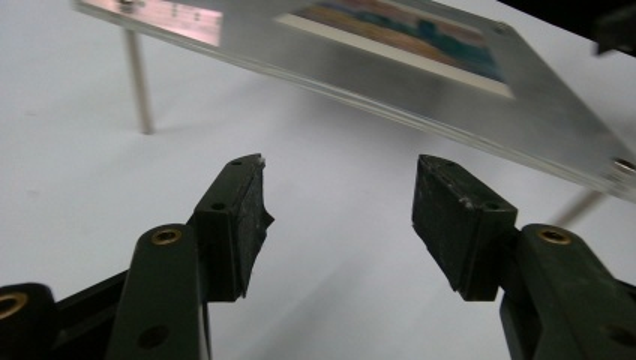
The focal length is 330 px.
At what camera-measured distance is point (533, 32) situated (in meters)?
0.407

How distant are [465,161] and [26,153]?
0.256 meters

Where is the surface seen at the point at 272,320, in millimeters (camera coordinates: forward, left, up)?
(134, 19, -58)

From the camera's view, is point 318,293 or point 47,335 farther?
point 318,293

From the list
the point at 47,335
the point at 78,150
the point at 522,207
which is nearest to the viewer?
the point at 47,335

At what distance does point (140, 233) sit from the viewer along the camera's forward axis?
149 millimetres

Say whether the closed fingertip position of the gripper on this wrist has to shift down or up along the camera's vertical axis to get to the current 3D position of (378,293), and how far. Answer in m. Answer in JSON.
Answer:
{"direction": "down", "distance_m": 0.050}

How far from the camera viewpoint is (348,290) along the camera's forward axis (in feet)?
0.484

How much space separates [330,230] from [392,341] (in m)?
0.058

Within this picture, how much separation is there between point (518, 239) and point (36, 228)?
0.183m

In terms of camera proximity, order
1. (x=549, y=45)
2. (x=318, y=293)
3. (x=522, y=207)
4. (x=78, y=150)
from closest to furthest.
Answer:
(x=318, y=293)
(x=78, y=150)
(x=522, y=207)
(x=549, y=45)

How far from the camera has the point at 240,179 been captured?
82mm

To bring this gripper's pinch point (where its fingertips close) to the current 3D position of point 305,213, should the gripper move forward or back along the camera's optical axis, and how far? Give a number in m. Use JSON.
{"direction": "forward", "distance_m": 0.059}

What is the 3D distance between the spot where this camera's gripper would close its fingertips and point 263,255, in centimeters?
6.3

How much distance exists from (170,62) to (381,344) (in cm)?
23.1

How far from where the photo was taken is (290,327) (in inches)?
5.24

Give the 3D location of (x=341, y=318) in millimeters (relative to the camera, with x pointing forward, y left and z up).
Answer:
(139, -10, -59)

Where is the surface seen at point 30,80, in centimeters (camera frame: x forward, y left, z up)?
(20.2, 18.0, 6.3)

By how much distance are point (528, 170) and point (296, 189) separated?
0.166m

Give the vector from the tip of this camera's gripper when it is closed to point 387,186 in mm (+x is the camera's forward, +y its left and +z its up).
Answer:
(82, -31, -2)

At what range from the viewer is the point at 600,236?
7.72 inches

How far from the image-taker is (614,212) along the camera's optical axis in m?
0.212

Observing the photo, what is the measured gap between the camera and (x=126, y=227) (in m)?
0.150

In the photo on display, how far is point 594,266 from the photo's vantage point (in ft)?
0.199

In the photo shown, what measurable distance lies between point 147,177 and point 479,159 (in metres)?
0.208

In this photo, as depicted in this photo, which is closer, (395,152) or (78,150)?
(78,150)

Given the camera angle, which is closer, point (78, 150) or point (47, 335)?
point (47, 335)
